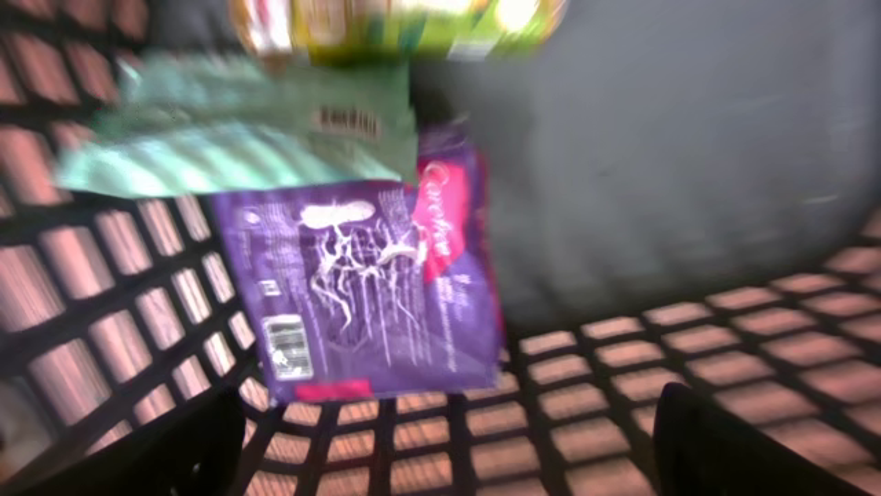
How far must I translate sideways so my jaws align with the grey gridded basket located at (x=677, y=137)?
0.127 m to the right
Give me the side offset to the purple pack, measured from the fingertips.
0.035 m to the left
As seen by the hand camera, should the hand move up or down to line up on the grey gridded basket?
up
